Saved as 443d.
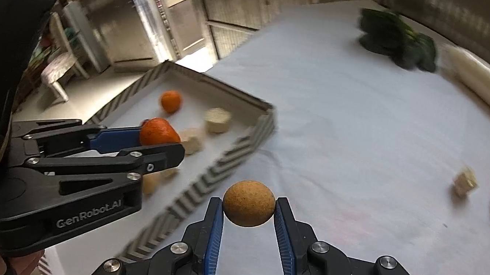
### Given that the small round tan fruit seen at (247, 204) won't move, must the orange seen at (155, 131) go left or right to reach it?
Right

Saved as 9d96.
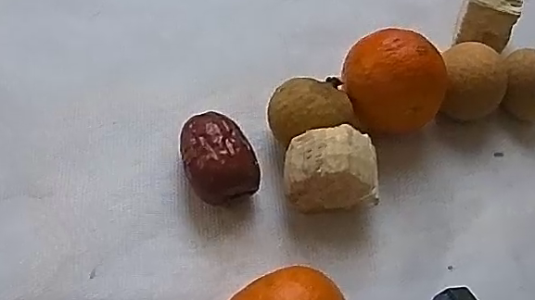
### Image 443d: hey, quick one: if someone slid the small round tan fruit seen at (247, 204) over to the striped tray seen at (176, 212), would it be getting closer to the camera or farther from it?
Farther

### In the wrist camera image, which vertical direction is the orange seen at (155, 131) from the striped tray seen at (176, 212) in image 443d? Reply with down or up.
Up

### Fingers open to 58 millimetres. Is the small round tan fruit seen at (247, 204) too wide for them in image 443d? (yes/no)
No

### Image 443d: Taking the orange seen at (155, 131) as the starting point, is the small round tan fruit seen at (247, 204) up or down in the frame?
Down

